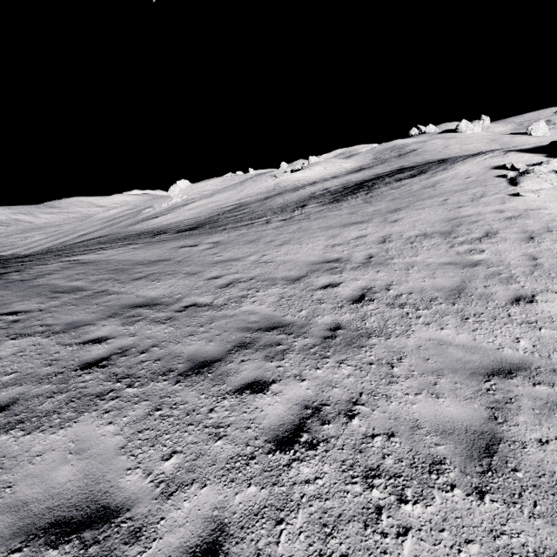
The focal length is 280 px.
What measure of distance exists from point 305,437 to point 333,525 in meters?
0.95

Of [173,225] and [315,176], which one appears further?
[315,176]

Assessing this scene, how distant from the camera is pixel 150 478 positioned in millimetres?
3133

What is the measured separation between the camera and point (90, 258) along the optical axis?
16.3 m

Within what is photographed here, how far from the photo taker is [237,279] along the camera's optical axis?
9141mm

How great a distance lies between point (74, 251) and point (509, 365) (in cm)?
2460

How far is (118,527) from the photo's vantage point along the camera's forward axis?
8.87 ft

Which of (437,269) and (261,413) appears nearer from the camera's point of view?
(261,413)

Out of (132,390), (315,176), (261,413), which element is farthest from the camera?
(315,176)

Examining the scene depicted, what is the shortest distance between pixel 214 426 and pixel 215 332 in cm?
265

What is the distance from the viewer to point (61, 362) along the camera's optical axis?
548 cm

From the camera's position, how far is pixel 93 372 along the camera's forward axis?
505 centimetres

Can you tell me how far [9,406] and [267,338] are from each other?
4296 millimetres

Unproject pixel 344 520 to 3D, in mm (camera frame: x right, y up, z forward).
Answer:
(625, -2307, 2650)

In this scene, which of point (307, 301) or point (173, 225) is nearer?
point (307, 301)

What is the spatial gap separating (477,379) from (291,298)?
14.0 feet

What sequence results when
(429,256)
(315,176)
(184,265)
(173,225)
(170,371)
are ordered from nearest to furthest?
(170,371), (429,256), (184,265), (173,225), (315,176)

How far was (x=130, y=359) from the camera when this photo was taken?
5.38 metres

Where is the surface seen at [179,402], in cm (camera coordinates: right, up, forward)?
(-147, -185, 416)

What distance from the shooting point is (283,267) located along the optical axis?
9594mm

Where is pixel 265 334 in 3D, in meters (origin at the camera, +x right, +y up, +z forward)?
(-0.27, -1.19, 5.90)

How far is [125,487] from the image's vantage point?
3.05 m

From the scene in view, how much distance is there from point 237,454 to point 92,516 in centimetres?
150
